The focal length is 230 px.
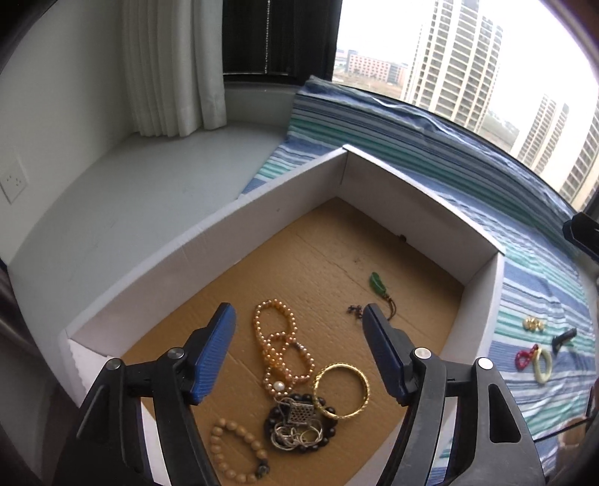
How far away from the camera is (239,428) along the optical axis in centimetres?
17.9

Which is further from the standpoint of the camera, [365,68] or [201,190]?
[365,68]

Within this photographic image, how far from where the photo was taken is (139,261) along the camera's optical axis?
30.7 centimetres

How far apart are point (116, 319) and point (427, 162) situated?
2.242 feet

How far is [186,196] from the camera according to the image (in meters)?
0.40

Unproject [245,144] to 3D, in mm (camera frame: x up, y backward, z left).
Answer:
(261, -534, 129)

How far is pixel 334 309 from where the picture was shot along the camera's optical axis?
0.913ft

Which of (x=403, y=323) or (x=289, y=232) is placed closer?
(x=403, y=323)

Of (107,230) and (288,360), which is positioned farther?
(107,230)

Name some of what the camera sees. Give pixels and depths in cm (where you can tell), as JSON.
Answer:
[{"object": "gold bangle", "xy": [341, 390]}, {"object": "amber-orange beaded bracelet", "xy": [278, 346]}, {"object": "dark clip", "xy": [563, 336]}, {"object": "dark cord", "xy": [393, 306]}, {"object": "tan wooden bead bracelet", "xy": [236, 452]}, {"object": "brown cardboard floor", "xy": [274, 268], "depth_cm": 31.1}]

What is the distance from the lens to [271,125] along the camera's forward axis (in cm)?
60.4

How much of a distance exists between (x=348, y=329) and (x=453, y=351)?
0.14 meters

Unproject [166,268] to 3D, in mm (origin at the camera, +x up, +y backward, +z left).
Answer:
(-21, -208, 133)

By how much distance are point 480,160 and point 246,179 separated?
1.967 ft

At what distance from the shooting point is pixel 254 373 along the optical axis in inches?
8.78

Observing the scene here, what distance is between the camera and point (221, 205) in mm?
392

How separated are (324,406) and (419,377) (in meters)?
0.19

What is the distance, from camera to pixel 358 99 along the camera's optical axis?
1.657 ft
